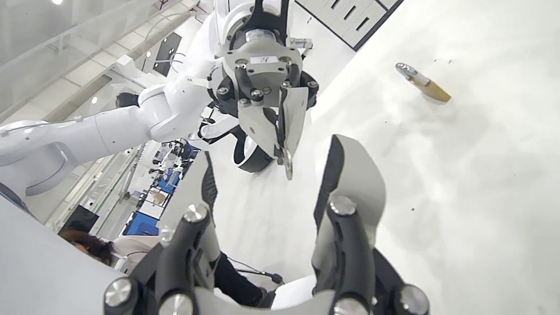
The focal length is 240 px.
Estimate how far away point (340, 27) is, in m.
1.917
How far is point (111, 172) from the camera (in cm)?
472.2
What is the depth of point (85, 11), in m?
3.946
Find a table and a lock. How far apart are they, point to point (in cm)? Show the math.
Table: pixel (490, 180), depth ~ 18.3 cm
Lock: pixel (424, 83), depth ~ 25.4 cm
Gap in the image plane ~ 9.9 cm
Depth gap = 25.4 - 18.3 = 7.1 cm
Distance = sqrt(gap in the image plane**2 + depth gap**2) = sqrt(9.9**2 + 7.1**2) = 12.2 cm
